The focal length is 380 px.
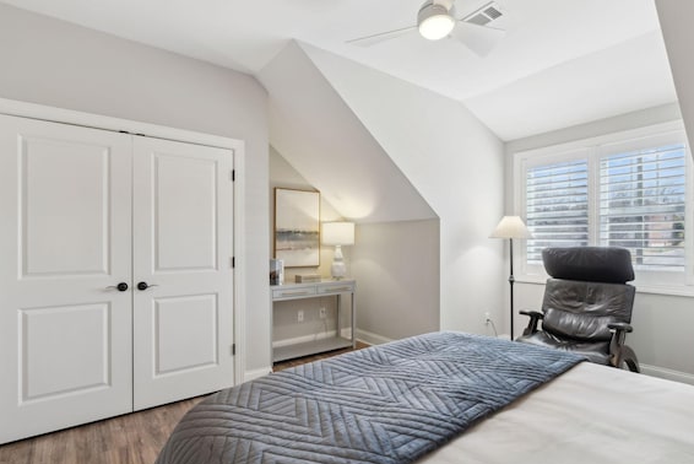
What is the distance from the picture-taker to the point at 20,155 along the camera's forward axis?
2.21 meters

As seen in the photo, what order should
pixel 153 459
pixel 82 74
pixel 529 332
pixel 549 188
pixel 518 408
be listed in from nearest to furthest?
pixel 518 408, pixel 153 459, pixel 82 74, pixel 529 332, pixel 549 188

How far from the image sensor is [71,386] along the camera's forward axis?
7.67 ft

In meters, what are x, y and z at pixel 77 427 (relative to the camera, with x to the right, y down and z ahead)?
(-1.76, 1.28, 2.35)

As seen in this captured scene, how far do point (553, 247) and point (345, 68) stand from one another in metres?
2.57

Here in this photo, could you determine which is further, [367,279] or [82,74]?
[367,279]

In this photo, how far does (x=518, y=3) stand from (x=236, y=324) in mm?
2969

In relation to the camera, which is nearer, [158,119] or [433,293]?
[158,119]

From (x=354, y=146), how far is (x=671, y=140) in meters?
2.61

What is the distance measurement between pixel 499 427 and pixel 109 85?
299cm

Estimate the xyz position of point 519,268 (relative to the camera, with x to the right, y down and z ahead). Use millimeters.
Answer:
(1894, 403, 4226)

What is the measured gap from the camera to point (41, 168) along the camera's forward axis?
2.27m

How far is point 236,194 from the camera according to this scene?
307 cm

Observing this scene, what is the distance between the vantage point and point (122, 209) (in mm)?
2547

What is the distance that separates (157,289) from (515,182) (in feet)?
12.3

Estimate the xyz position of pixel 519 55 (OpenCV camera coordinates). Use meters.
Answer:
(1.32, -1.35, 3.00)

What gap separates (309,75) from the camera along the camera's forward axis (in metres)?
2.94

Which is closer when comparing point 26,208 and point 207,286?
point 26,208

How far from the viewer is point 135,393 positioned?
257 cm

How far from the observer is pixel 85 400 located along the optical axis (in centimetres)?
238

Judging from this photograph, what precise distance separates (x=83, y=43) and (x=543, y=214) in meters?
4.27

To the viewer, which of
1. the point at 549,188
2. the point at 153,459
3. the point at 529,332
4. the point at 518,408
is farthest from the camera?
the point at 549,188

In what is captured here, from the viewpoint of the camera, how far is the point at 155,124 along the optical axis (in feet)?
8.89
